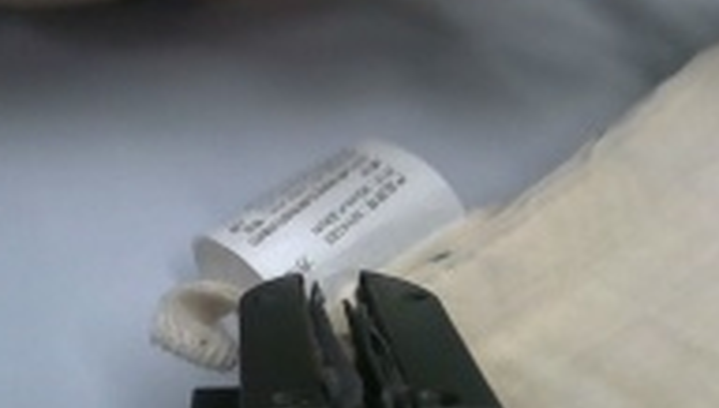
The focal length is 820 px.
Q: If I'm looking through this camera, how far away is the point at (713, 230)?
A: Depth: 12.0 centimetres.
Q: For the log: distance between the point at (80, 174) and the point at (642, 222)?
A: Around 9.2 centimetres, point to point.
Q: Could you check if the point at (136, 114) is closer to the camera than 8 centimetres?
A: No.
